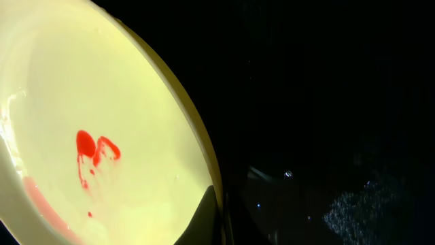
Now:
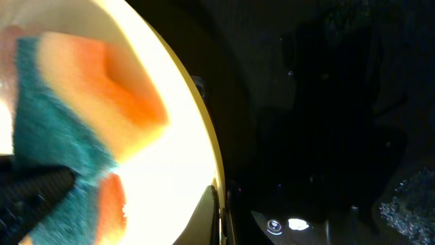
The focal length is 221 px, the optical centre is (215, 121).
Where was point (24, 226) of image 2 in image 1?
moved
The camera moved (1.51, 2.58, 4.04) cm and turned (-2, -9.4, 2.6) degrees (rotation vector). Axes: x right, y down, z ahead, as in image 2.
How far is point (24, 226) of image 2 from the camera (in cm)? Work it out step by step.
Same point in image 1: it moved, so can't triangulate
Estimated depth ≈ 10.0 cm
